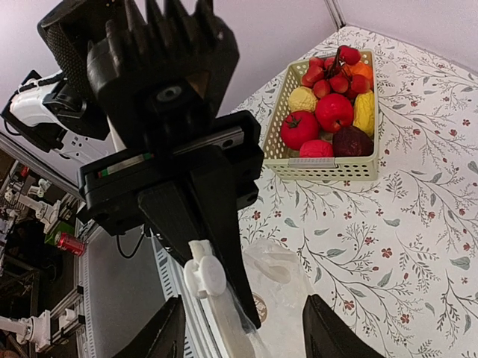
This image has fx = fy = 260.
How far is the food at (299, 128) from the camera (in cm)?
50.7
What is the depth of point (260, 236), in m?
0.47
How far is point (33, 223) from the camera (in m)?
2.77
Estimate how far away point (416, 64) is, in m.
0.46
